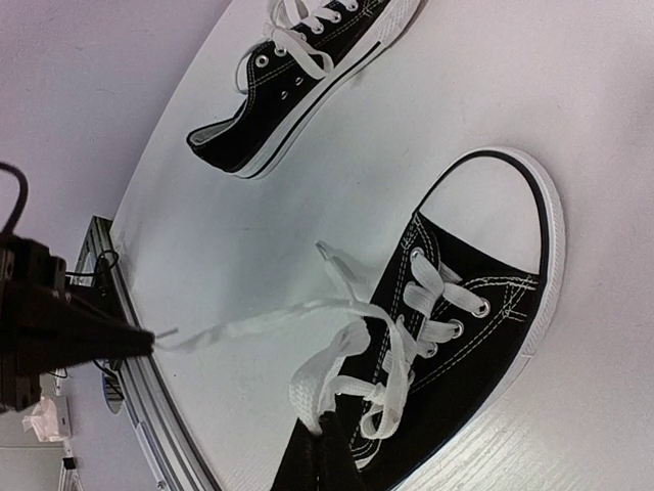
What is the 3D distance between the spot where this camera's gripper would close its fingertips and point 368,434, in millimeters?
53

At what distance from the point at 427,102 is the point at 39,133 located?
1.865 ft

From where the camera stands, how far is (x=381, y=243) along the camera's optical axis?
0.739 ft

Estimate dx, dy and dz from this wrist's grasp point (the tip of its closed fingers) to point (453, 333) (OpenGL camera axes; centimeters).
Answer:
(5.9, 1.1, -5.6)

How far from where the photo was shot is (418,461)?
154 millimetres

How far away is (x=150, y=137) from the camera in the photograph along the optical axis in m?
0.530

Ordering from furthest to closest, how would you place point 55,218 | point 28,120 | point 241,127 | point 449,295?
1. point 55,218
2. point 28,120
3. point 241,127
4. point 449,295

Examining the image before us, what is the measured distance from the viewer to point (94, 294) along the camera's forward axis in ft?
1.461

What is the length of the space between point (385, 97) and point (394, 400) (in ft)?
0.681

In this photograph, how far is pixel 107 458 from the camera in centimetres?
43.3

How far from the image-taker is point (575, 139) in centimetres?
15.7

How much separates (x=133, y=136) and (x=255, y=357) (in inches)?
18.13

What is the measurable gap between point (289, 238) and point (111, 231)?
457mm

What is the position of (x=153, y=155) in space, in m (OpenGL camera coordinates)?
(-0.260, 0.141, -0.500)

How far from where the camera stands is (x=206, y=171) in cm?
37.9

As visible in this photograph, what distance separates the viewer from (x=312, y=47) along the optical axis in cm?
23.7

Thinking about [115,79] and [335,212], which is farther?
[115,79]

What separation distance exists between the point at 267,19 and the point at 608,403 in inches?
13.29

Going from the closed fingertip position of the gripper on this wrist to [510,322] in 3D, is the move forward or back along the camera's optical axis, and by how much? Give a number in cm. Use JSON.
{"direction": "forward", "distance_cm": 4.6}

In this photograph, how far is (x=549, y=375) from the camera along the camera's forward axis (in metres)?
0.146

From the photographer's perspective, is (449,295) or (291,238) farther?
(291,238)

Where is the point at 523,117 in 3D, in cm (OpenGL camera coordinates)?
(12.3, 7.8, -17.9)

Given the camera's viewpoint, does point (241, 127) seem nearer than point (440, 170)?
No

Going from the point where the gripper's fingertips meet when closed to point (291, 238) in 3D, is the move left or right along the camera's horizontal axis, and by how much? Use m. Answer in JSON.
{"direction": "left", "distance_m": 0.024}

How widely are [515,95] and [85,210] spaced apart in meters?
0.659

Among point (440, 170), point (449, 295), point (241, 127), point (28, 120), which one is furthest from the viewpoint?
point (28, 120)

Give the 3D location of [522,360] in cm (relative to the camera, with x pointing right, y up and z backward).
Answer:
(9.6, -5.4, -14.2)
